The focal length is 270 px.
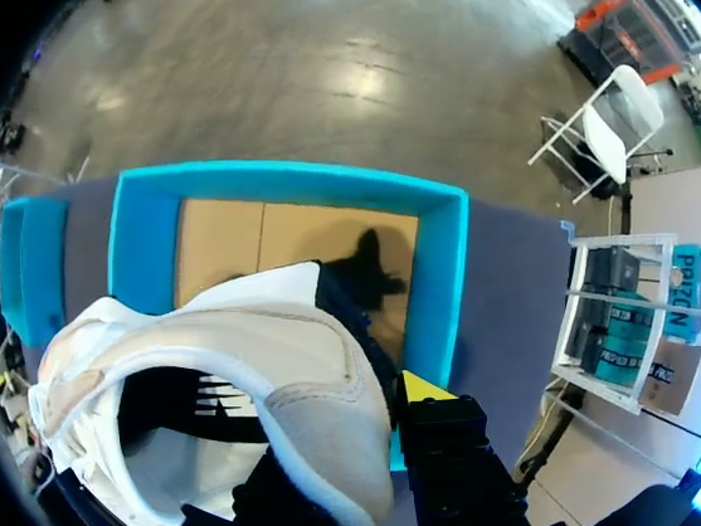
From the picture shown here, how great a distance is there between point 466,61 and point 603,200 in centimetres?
137.0

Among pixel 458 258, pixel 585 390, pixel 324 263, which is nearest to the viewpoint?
pixel 458 258

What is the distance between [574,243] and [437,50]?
143.8 centimetres

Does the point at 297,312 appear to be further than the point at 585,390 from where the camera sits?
No

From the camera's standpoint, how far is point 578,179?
3.929ft

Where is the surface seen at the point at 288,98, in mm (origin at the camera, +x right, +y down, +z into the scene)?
(-329, -817, 1119)

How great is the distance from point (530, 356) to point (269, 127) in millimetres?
1318

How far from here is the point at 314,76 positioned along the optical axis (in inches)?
44.27

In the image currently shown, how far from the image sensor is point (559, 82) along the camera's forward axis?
1.200 metres

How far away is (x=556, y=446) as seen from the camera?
3.534 ft

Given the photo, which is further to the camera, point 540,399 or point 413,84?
point 413,84

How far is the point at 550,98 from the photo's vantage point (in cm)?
119.1

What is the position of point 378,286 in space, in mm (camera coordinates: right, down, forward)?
(37, 31, 353)

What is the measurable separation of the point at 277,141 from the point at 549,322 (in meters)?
1.233

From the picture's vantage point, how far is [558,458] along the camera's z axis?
0.995 m

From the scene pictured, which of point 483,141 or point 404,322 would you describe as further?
point 483,141

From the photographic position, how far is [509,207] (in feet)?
1.214

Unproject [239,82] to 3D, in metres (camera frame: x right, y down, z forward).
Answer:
(-0.629, -0.974, 1.101)

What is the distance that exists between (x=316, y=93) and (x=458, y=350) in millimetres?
1289

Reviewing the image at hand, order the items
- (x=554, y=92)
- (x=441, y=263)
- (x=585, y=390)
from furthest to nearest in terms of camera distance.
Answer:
(x=554, y=92) > (x=585, y=390) > (x=441, y=263)

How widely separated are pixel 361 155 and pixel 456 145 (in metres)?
0.483

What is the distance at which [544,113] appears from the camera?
118.6 centimetres

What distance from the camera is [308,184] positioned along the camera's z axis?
25.0 cm
